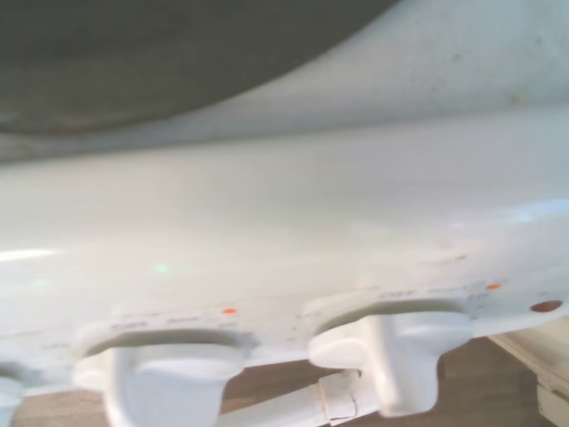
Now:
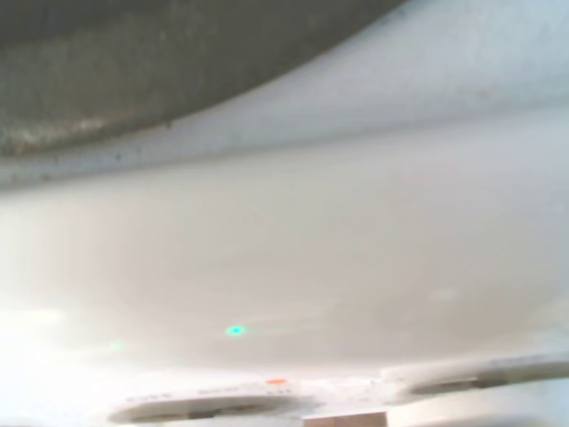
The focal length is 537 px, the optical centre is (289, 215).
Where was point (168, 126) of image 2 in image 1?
[168, 119]
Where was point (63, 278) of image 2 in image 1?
[96, 218]
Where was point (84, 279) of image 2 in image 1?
[111, 218]
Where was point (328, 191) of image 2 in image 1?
[277, 166]
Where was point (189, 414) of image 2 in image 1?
[159, 343]
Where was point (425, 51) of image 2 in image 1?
[340, 80]
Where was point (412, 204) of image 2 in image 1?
[329, 175]
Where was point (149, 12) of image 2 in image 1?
[162, 42]
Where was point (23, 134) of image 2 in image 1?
[66, 119]
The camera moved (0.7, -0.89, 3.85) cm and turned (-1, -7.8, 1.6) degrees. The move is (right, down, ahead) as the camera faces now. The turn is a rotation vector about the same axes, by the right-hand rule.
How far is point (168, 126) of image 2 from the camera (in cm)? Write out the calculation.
In image 1: (168, 119)
Lens distortion: small
Corrected for the turn = (168, 119) rotated by (1, 7.8, -1.6) degrees = (240, 114)
Disparity in x = 240 - 168 = 72 px
Pixels from centre = 240 - 289 = -49 px
Depth = (focal length * move right - pixels from centre * move ahead) / disparity = (537 * 0.7 - (-49) * 3.85) / 72 = (375.9 - (-188.65)) / 72 = 564.55 / 72 = 7.8 cm
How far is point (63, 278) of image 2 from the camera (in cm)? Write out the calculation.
In image 1: (96, 218)
Lens distortion: small
Corrected for the turn = (96, 218) rotated by (1, 7.8, -1.6) degrees = (175, 213)
Disparity in x = 175 - 63 = 112 px
Pixels from centre = 175 - 289 = -114 px
Depth = (focal length * move right - pixels from centre * move ahead) / disparity = (537 * 0.7 - (-114) * 3.85) / 112 = (375.9 - (-438.9)) / 112 = 814.8 / 112 = 7.3 cm
